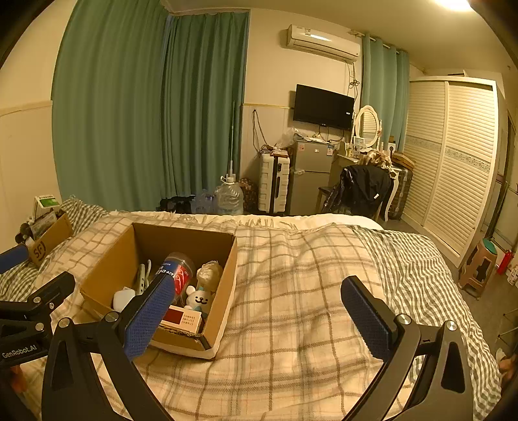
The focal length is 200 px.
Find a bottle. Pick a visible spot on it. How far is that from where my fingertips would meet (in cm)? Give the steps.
Where the fingertips would meet: at (260, 272), depth ≈ 12.9 cm
Bottle: at (229, 193), depth ≈ 171.2 cm
Forward = object depth − fingertip depth = 171.2 − 12.9 = 158.3 cm
Right of the fingertips ≈ -25.8 cm
Down from the fingertips ≈ -24.0 cm
Distance = √(forward² + right² + down²) = √(158.3² + (-25.8)² + (-24.0)²) = 162.2 cm
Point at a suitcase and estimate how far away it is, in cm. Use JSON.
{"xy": [396, 208], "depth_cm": 214.6}
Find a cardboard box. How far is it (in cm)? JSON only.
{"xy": [142, 242], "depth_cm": 35.5}
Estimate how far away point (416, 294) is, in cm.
32.8
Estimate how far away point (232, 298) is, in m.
0.31
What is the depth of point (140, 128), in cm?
145.5
